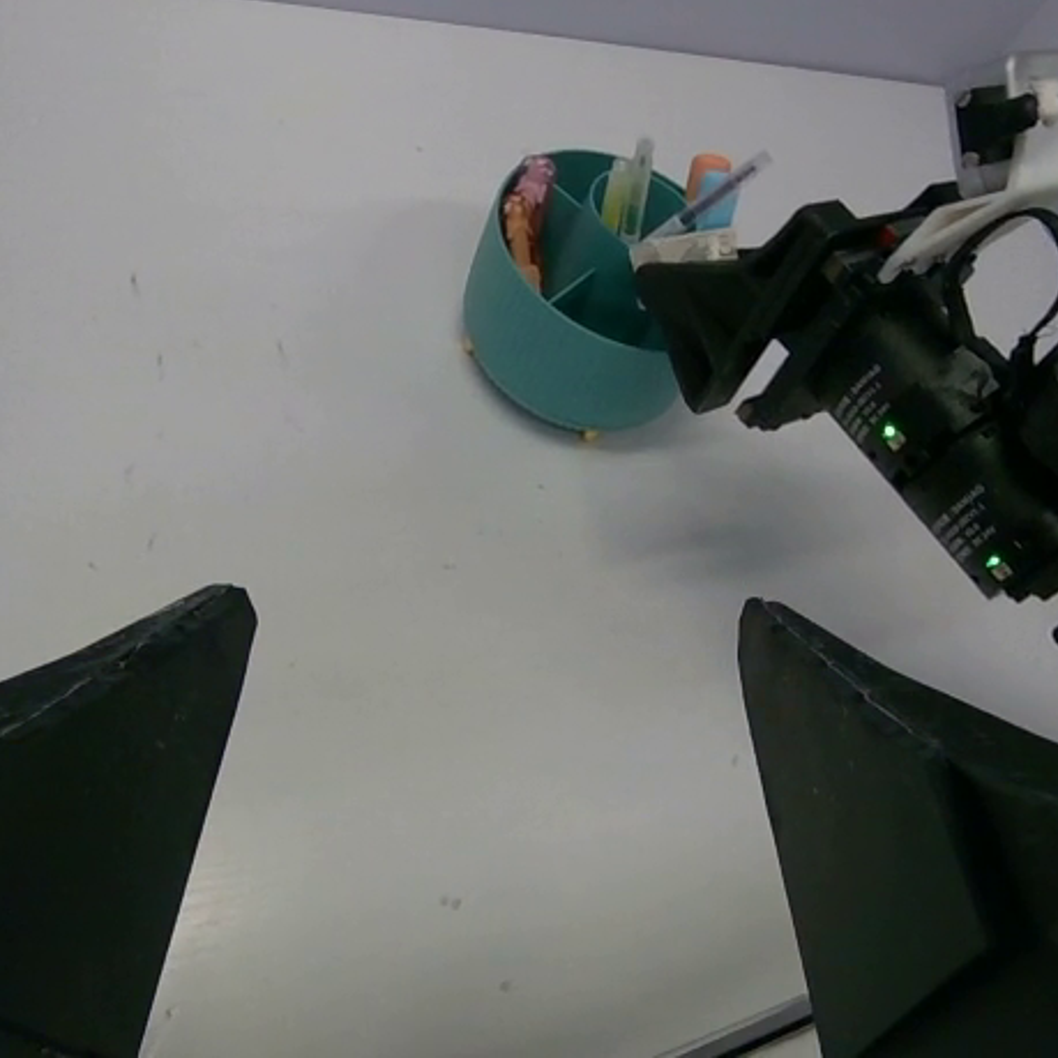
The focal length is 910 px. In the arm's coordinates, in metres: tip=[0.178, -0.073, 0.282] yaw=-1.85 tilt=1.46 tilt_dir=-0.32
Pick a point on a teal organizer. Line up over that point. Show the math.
Teal organizer: at (575, 349)
Where the gripper would land: (295, 892)
Offset right in the picture ≈ 0.092 m
Offset up in the picture ≈ 0.248 m
Picture right, in the arm's axes = (cos(yaw), sin(yaw)) = (cos(-1.85), sin(-1.85)) = (-0.276, -0.961)
Picture up, in the arm's axes = (-sin(yaw), cos(yaw)) = (0.961, -0.276)
Move = offset right × picture right + offset up × picture up = 0.092 × (-0.276, -0.961) + 0.248 × (0.961, -0.276) = (0.213, -0.157) m
Target = tip + move = (0.178, -0.073) + (0.213, -0.157) = (0.391, -0.230) m
Distance to move = √(0.213² + (-0.157)²) = 0.265 m
Lined up to begin with (within 0.02 m)? 0.265 ≥ 0.02, so no
